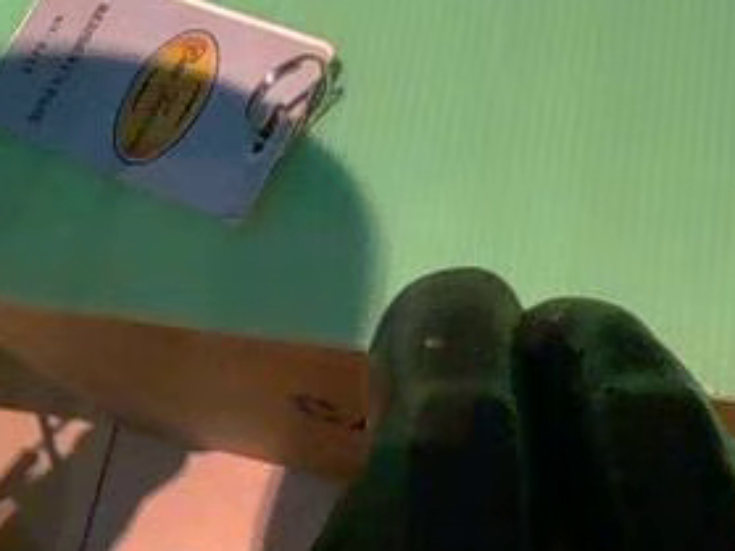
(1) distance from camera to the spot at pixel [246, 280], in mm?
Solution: Close to 247 millimetres.
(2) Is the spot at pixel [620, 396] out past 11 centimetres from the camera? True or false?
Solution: False
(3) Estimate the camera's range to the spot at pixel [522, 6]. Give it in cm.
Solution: Estimated at 25.8 centimetres.
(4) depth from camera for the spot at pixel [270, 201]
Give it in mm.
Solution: I'd say 252 millimetres.
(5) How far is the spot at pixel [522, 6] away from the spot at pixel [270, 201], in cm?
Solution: It's about 7.8 centimetres.
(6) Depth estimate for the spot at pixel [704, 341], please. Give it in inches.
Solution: Roughly 8.9 inches.
